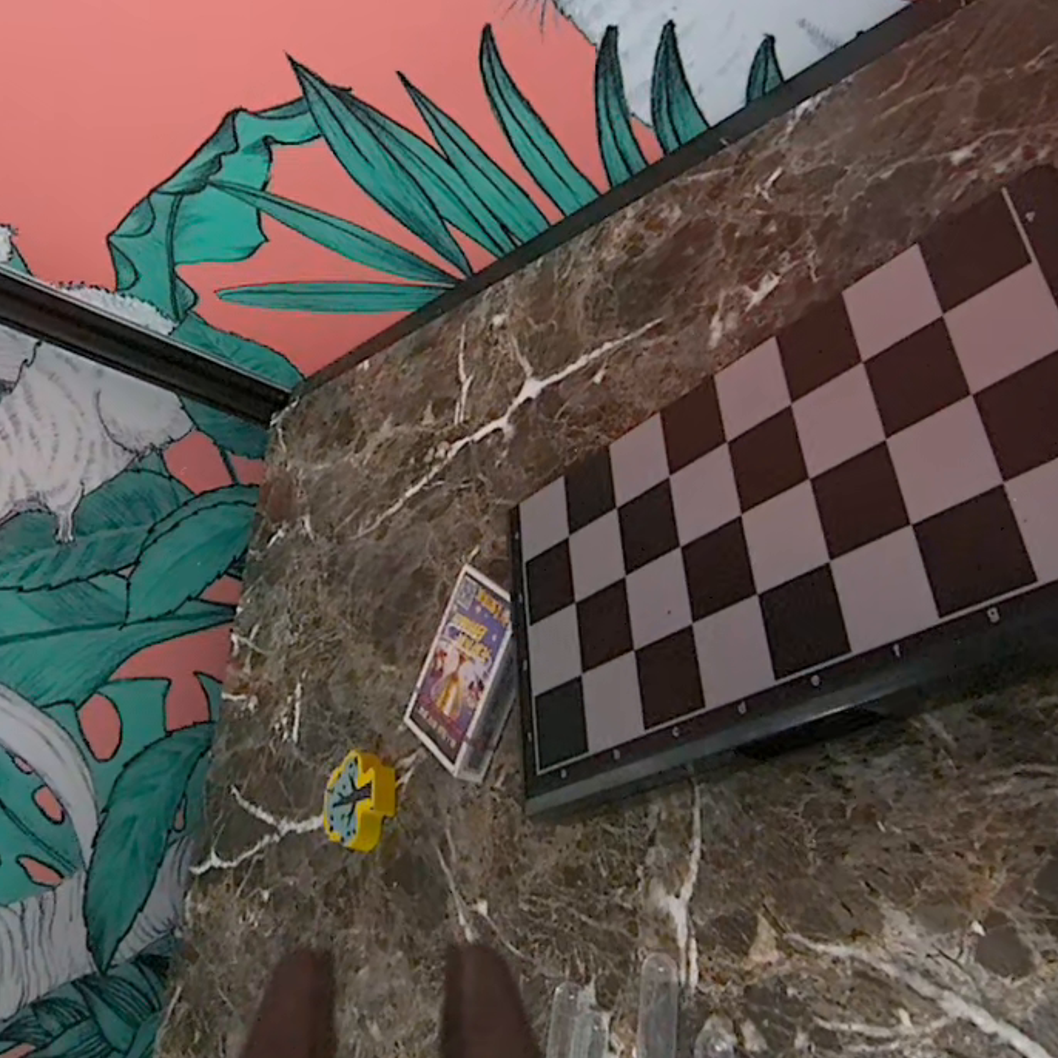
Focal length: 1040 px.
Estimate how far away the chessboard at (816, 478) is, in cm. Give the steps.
True size ≈ 14.2 cm
Edge pixels: (768, 340), (898, 712)
Size in pixels = √((898 − 768)² + (712 − 340)²) = 394 px
Distance = focal length × true size ÷ size in pixels = 1040 × 14.2 ÷ 394 = 37.5 cm
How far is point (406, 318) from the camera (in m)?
0.80
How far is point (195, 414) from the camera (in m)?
0.93
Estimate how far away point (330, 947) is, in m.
0.59
